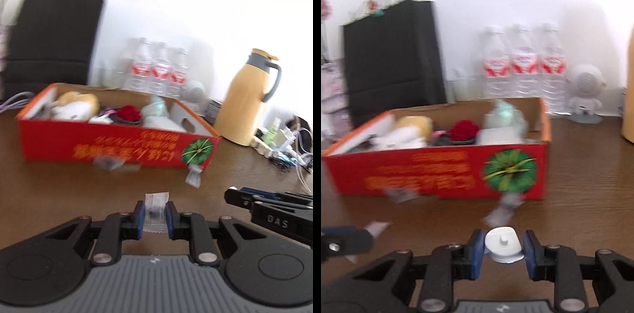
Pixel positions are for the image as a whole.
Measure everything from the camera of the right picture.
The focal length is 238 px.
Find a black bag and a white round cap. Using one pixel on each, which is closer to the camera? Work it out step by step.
Black bag: at (391, 58), depth ≈ 43.7 cm
White round cap: at (503, 244), depth ≈ 13.2 cm
Depths: 13.2 < 43.7
Answer: white round cap
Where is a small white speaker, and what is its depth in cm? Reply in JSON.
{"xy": [586, 96], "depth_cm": 47.9}
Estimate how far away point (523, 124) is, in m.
0.40
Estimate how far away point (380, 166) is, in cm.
26.7
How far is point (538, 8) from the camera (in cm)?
43.7
